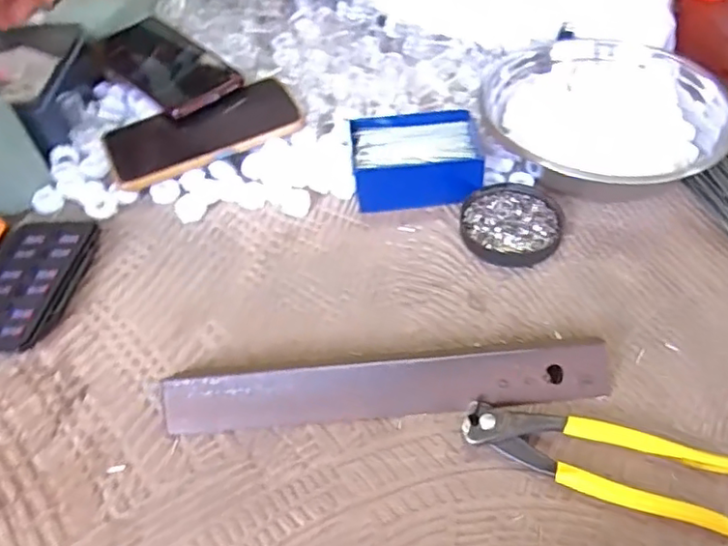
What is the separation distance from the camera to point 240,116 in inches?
23.97

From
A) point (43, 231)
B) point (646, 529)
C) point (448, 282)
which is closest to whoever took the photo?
point (646, 529)

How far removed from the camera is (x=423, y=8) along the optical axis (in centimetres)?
70.0

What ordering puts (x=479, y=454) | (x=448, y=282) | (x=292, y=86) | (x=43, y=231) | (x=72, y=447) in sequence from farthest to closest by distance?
1. (x=292, y=86)
2. (x=43, y=231)
3. (x=448, y=282)
4. (x=72, y=447)
5. (x=479, y=454)

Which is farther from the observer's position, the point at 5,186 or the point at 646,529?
the point at 5,186

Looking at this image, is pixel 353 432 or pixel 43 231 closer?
pixel 353 432

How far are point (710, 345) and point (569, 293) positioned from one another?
0.354ft

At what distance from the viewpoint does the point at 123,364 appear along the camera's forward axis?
45.1 cm

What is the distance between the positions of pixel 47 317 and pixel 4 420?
81 mm

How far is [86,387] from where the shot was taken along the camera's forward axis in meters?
0.443

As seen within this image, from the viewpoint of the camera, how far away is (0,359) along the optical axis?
46.5 cm

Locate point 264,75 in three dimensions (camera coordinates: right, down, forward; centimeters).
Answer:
(-9.4, -19.9, 63.8)

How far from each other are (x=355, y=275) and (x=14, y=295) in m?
0.249

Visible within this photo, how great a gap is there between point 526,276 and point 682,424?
159 mm

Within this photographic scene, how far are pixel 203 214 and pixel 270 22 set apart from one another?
1.018ft

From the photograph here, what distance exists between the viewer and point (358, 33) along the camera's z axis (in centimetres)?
69.3

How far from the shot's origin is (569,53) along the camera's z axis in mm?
548

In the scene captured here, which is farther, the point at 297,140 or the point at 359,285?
the point at 297,140

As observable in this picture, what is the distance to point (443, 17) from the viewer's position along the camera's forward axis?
2.274ft

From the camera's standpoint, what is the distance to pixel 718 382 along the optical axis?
1.243ft

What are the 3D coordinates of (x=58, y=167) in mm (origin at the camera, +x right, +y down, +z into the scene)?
(-263, -94, 595)

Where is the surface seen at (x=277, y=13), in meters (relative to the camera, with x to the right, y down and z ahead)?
(-0.096, -0.314, 0.762)

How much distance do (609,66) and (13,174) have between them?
1.815 ft
